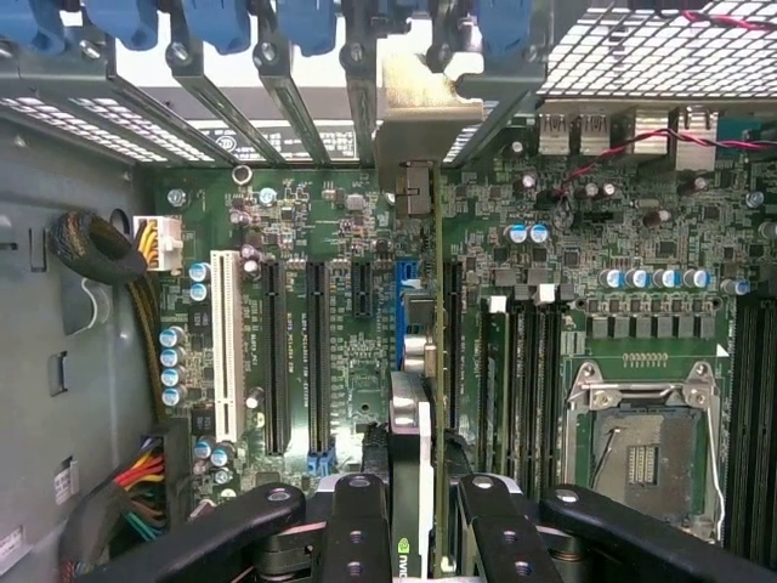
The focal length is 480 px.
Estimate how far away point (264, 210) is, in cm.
22.0
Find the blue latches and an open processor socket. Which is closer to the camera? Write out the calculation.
Blue latches: pixel (219, 24), depth ≈ 9.9 cm
Open processor socket: pixel (637, 451), depth ≈ 23.1 cm
Comparison: 9.9 < 23.1
Closer: blue latches
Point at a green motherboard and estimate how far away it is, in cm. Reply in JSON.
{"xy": [328, 402], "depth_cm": 22.6}
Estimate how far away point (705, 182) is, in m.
0.211
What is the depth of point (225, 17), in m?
0.098
